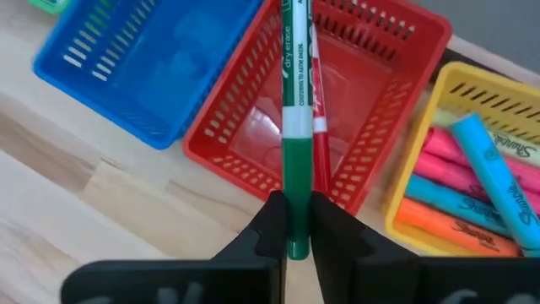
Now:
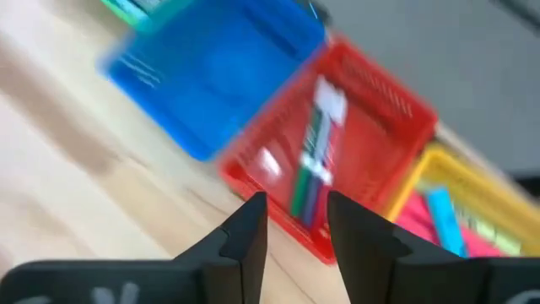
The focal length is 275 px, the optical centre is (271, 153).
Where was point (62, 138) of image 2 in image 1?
[30, 158]
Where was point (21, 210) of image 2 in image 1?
[10, 242]
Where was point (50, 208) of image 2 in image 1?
[37, 233]
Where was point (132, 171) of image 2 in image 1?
[109, 177]
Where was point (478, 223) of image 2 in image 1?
[531, 148]
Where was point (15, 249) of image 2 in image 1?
[14, 282]
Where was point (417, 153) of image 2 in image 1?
[428, 75]
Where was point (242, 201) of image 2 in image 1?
[234, 183]
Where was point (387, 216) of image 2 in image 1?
[403, 163]
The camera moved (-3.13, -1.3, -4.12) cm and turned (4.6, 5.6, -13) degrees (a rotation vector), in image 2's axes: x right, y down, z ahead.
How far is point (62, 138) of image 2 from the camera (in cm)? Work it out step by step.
Same point in image 1: (30, 158)
Lens distortion: small
With the camera's turn undone = (30, 158) rotated by (-4.6, -5.6, 13) degrees = (-18, 119)
Shift in x = -18 - 62 = -80 px
Pixels from centre = -18 - 271 = -289 px
Depth = (focal length * move right - pixels from centre * move ahead) / shift = (275 * (-3.13) - (-289) * (-4.12)) / (-80) = (-860.75 - 1190.68) / (-80) = -2051.43 / (-80) = 25.6 cm
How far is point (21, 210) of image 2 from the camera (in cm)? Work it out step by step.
Same point in image 1: (10, 242)
Lens distortion: small
With the camera's turn undone = (10, 242) rotated by (-4.6, -5.6, 13) degrees = (-72, 205)
Shift in x = -72 - 21 = -93 px
Pixels from centre = -72 - 271 = -343 px
Depth = (focal length * move right - pixels from centre * move ahead) / shift = (275 * (-3.13) - (-343) * (-4.12)) / (-93) = (-860.75 - 1413.16) / (-93) = -2273.91 / (-93) = 24.5 cm
